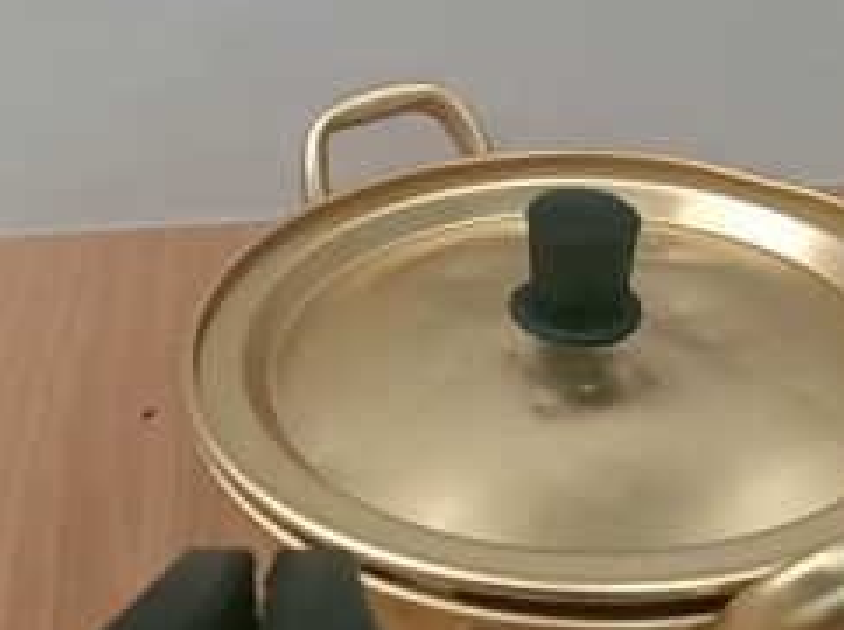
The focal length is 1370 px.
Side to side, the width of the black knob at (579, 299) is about 2.0 cm.
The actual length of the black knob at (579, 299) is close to 3.1 cm.
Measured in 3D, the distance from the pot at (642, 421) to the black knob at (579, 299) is 3.1 cm.
